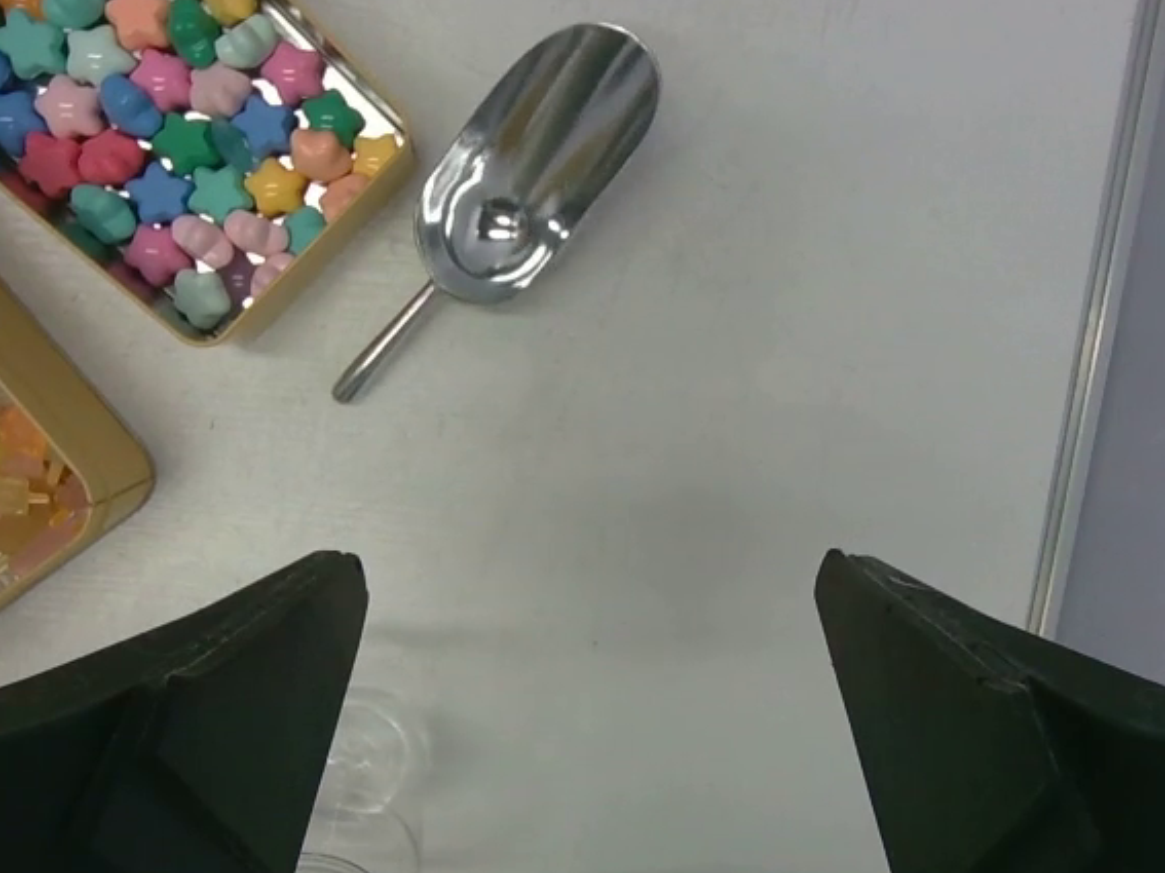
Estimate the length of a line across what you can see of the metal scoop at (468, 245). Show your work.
Real span ≈ 18.8 cm
Endpoints: (356, 397), (629, 31)
Span in pixels = √((629 - 356)² + (397 - 31)²) = 457 px
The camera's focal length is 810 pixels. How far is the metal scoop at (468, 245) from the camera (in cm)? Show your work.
Depth = focal length × real span / span in pixels = 810 × 18.8 / 457 = 33.3 cm
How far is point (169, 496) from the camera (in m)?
0.340
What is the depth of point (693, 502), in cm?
38.0
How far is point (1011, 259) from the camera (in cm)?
39.0
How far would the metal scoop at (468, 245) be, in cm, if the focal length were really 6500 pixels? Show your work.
Depth = focal length × real span / span in pixels = 6500 × 18.8 / 457 = 267.4 cm
